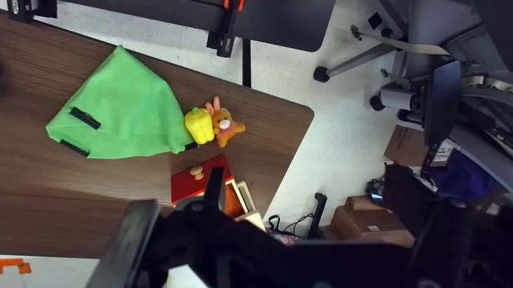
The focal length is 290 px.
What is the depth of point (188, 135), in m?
0.510
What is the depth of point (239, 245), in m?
0.086
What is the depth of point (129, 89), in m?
0.465
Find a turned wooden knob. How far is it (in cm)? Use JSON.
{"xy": [196, 169], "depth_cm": 52.7}
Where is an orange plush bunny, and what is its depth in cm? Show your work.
Position in the image: (227, 127)
Edge pixels: (205, 103), (232, 136)
Size in the image = √((232 - 205)² + (136 - 103)²) = 43 px
Actual size ≈ 7.5 cm
Distance from the camera = focal length × actual size / size in the image = 290 × 7.5 / 43 = 50.6 cm
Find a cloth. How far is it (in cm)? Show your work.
Position in the image: (125, 97)
Edge pixels: (81, 86), (158, 153)
Size in the image = √((158 - 81)² + (153 - 86)²) = 102 px
Actual size ≈ 16.3 cm
Distance from the camera = focal length × actual size / size in the image = 290 × 16.3 / 102 = 46.3 cm
